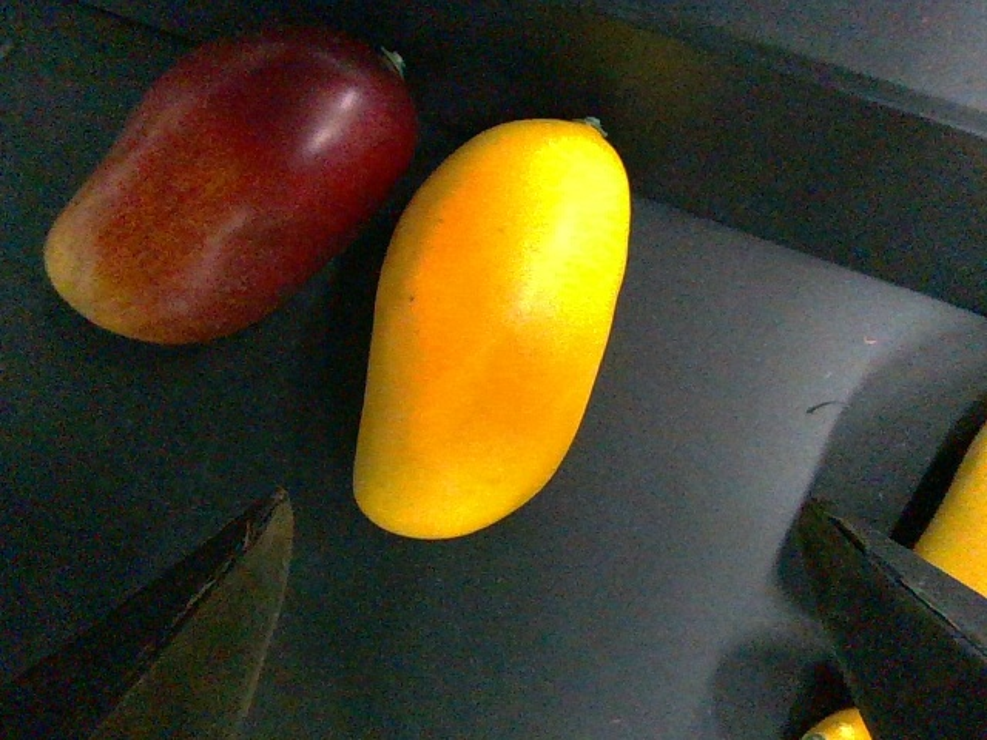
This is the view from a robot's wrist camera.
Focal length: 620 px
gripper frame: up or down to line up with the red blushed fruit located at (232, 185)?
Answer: up
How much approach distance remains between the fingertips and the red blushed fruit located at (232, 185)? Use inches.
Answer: approx. 3.1 in
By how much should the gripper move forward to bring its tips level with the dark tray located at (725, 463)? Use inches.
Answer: approx. 2.9 in
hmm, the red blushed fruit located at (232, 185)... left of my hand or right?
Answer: left
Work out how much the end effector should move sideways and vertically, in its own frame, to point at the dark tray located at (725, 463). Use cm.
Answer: right by 6.3 cm and down by 4.7 cm
